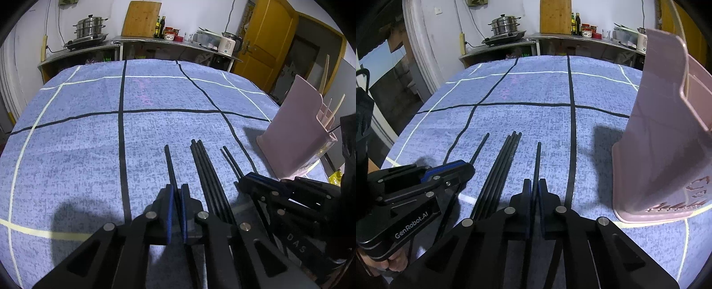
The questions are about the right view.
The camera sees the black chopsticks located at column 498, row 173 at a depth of 0.14 m.
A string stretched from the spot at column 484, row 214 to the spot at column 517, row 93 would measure 0.21 m.
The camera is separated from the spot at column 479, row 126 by 0.19 m.
